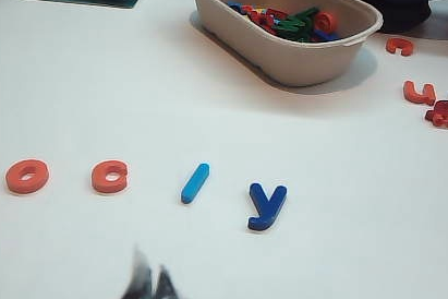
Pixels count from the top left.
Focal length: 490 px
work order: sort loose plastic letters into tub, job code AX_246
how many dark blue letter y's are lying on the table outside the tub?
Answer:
there is one dark blue y on the table.
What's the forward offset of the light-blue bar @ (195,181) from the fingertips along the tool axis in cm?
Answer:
16.8 cm
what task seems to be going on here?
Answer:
arranging plastic letters in a row
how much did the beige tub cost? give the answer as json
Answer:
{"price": null, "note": "can't tell from the photo"}
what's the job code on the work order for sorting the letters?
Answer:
the job code is AX_246.
